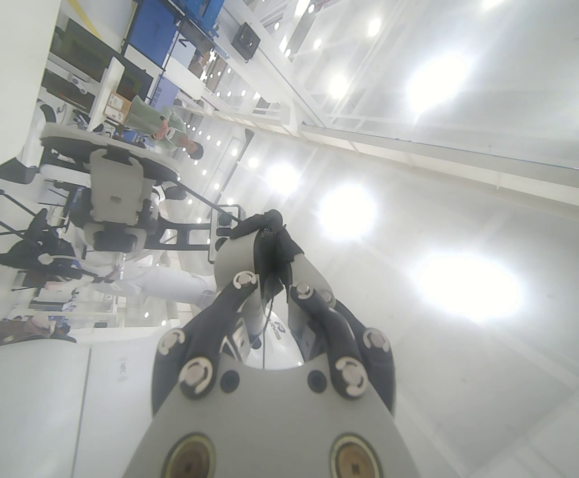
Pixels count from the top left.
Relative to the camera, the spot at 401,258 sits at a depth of 225 centimeters.
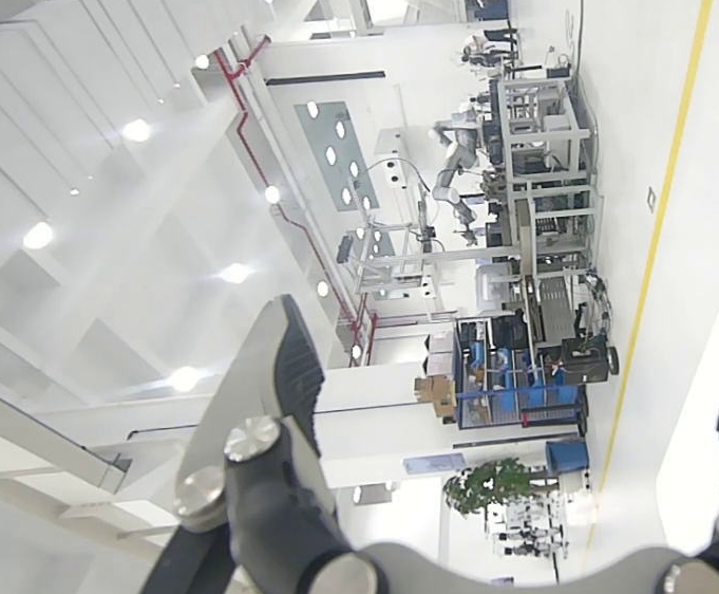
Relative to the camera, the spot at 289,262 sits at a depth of 690 centimeters.
